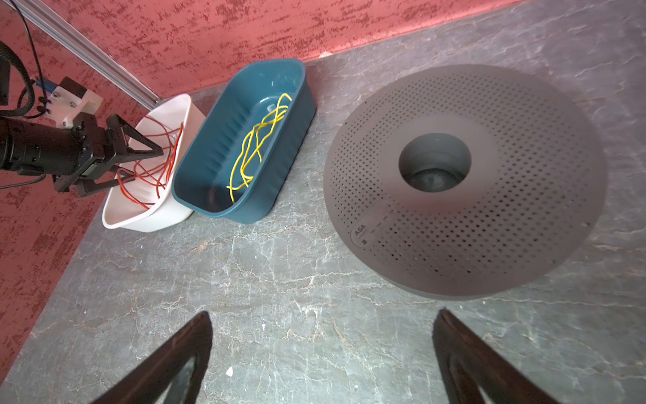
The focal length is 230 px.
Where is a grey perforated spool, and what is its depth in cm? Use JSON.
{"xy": [469, 240], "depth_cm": 15.9}
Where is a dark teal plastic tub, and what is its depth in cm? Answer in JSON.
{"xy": [247, 100], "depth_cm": 41.6}
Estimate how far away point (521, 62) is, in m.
0.264
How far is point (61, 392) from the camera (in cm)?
35.3
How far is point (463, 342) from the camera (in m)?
0.076
